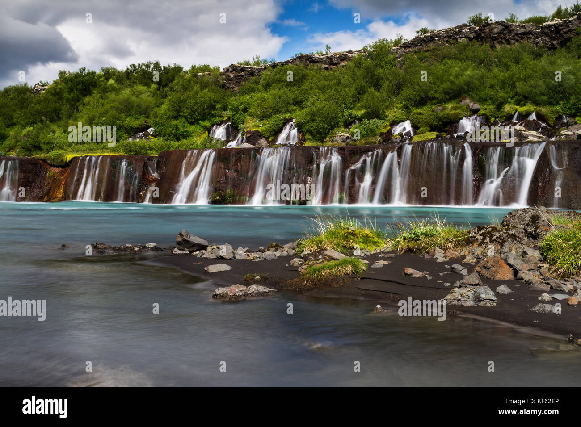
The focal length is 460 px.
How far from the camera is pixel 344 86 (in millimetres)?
54344

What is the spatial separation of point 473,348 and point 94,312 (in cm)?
556

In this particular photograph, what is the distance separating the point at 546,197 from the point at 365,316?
74.0 ft

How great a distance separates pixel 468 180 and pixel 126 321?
2465 cm

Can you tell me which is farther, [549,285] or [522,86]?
[522,86]

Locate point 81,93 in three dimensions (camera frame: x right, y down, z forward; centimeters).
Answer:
(-3505, -2020, 7688)

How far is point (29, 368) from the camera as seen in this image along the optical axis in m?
5.12

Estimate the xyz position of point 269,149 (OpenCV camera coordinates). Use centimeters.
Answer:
(-153, -462, 3300)

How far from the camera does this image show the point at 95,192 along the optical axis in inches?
1423

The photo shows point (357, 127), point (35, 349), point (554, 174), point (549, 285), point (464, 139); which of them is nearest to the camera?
point (35, 349)

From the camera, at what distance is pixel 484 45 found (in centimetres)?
5384

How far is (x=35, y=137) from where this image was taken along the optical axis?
5397 cm

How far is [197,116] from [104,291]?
50.9m

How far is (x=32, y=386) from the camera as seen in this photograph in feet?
15.4

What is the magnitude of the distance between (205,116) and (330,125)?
20.2 meters

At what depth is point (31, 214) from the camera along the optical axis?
25719 millimetres

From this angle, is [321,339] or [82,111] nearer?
[321,339]

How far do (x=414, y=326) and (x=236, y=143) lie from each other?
4273 cm

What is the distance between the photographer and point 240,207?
3003 cm

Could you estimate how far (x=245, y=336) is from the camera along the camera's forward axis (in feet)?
20.0

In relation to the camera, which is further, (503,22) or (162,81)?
(162,81)

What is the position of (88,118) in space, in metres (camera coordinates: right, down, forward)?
(-27.33, -12.83, 61.94)

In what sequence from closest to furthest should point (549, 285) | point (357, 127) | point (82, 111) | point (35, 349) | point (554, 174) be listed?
point (35, 349)
point (549, 285)
point (554, 174)
point (357, 127)
point (82, 111)
